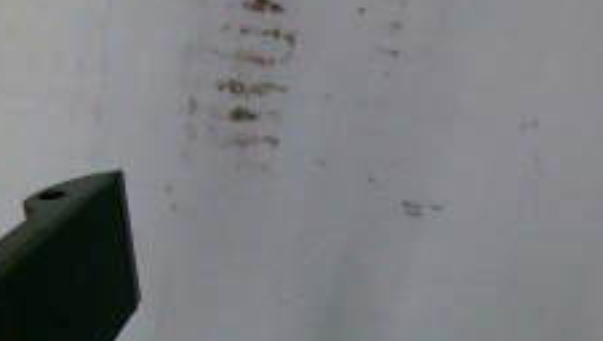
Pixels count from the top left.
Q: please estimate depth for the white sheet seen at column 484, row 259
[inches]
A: Approx. 9.3in.
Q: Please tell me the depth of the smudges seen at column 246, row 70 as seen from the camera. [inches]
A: Approx. 9.5in.
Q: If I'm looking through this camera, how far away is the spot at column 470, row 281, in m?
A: Approx. 0.238m.
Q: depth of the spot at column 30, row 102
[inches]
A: Approx. 10.1in.
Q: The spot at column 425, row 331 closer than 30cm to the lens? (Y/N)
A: Y.
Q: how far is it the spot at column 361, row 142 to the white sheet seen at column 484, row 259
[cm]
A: Approx. 7.1cm.
